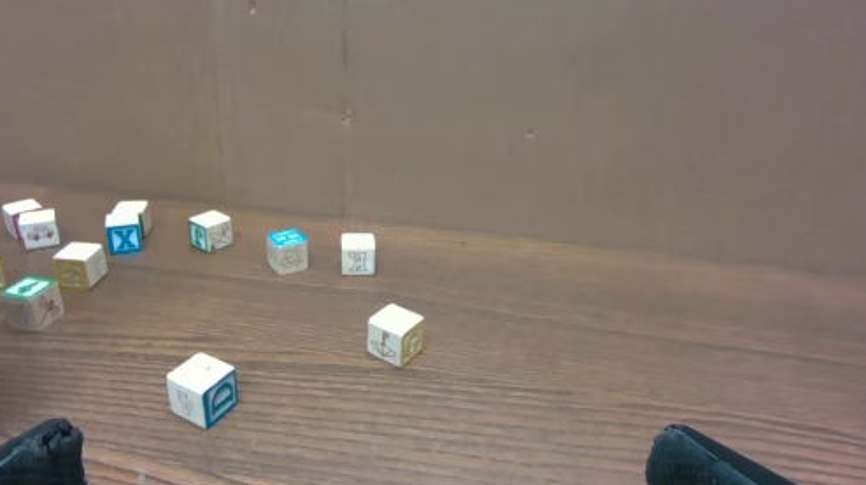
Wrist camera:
the pale cube at x=202, y=389 - width: 4.4 cm
camera range to the pale cube at x=202, y=389: 33.8 cm
